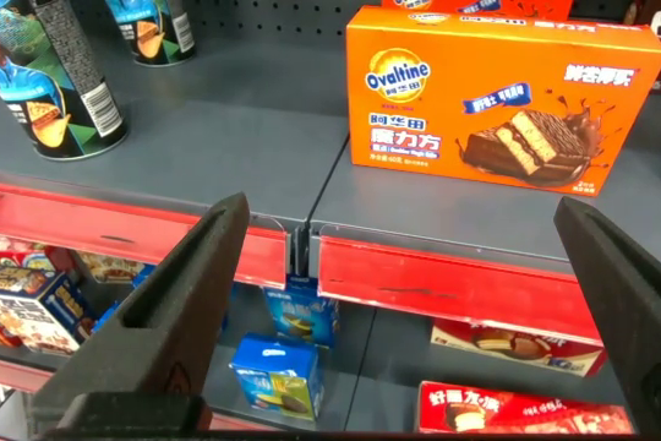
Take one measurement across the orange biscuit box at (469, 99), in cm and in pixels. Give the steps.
Actual size ~ 17.2 cm
Endpoints: (349, 91), (637, 112)
Size in the image = sqrt((637 - 349)**2 + (112 - 91)**2) = 289 px
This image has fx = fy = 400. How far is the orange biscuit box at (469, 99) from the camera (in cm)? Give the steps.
Distance = focal length * actual size / size in the image = 400 * 17.2 / 289 = 23.8 cm
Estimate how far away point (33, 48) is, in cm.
25.2
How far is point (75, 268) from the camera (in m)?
0.65
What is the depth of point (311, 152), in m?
0.31
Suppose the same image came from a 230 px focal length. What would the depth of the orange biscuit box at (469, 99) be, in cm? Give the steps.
Distance = focal length * actual size / size in the image = 230 * 17.2 / 289 = 13.7 cm
